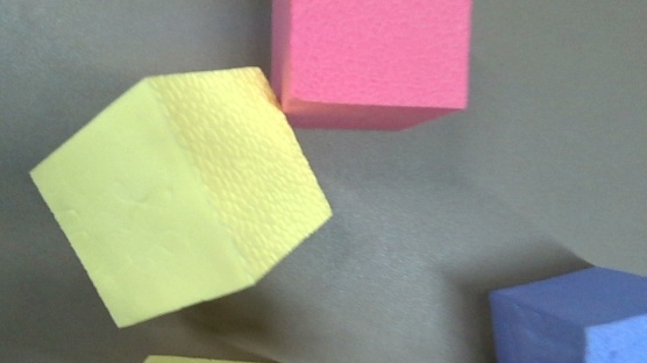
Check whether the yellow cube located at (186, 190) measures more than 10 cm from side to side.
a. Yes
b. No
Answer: b. No
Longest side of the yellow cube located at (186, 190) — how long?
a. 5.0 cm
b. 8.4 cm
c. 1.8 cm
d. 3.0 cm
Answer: b. 8.4 cm
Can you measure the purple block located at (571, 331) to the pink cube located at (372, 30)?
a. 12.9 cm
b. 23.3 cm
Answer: a. 12.9 cm
